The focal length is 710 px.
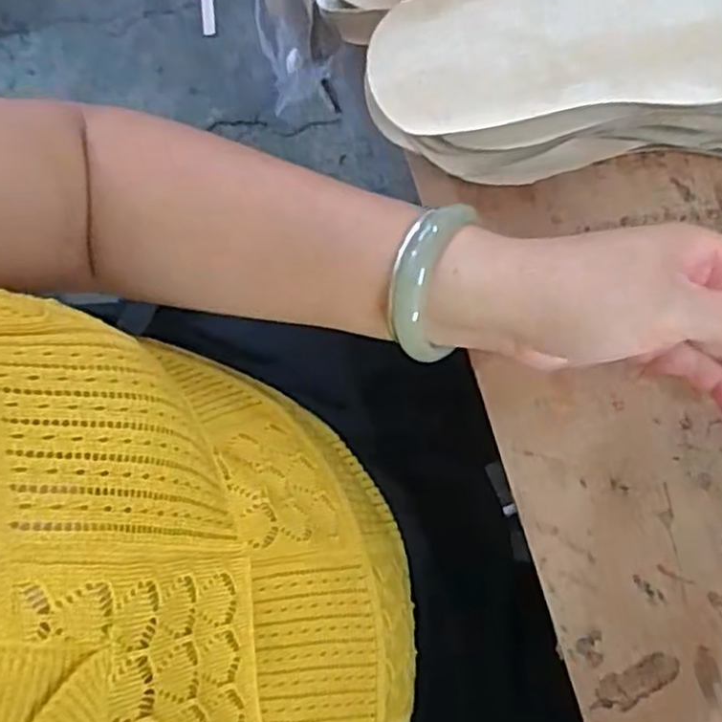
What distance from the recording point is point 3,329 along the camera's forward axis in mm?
235

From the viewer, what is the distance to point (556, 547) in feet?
1.074

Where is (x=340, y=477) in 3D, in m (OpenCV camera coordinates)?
(-0.004, 0.058, 0.370)

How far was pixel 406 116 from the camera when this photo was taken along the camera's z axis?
0.328 meters

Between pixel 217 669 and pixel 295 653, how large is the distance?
5.8 centimetres

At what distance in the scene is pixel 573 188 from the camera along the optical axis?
0.353 meters

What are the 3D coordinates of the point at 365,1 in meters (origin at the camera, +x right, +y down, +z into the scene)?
(0.008, -0.198, 0.384)

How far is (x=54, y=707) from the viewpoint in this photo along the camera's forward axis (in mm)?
211

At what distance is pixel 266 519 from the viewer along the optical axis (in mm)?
326

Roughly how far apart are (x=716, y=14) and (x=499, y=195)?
0.137 meters

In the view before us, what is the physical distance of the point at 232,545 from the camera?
286mm

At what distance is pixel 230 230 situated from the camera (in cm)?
33.8

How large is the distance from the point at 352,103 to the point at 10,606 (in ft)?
1.499

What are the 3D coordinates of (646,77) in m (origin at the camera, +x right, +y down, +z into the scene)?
(0.138, -0.135, 0.310)

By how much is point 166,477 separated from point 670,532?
22.3 centimetres

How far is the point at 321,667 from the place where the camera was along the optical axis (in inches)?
12.59
